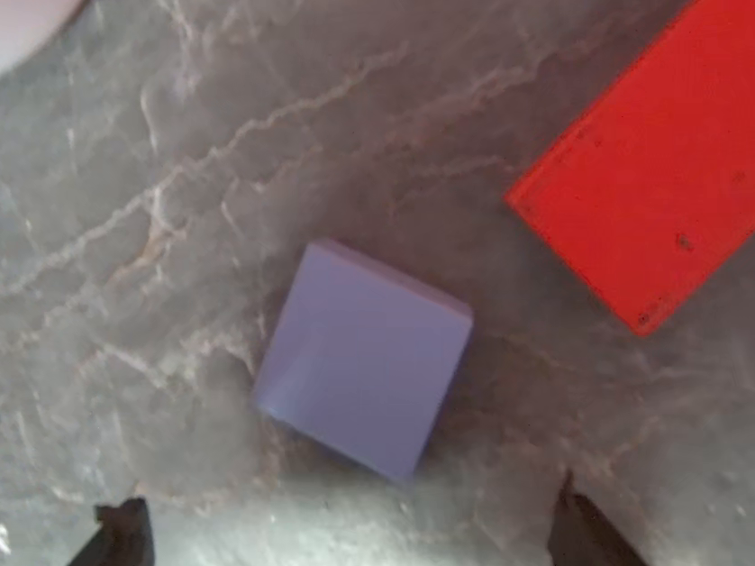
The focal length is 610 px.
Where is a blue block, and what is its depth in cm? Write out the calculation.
Position in the image: (366, 350)
Edges: (324, 443), (397, 272)
Apparent size = √((397 − 324)² + (443 − 272)²) = 186 px
Real size ≈ 3.0 cm
Depth = focal length × real size ÷ apparent size = 610 × 3.0 ÷ 186 = 9.8 cm
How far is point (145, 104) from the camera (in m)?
0.13
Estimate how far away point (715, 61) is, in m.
0.09
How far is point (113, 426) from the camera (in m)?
0.13
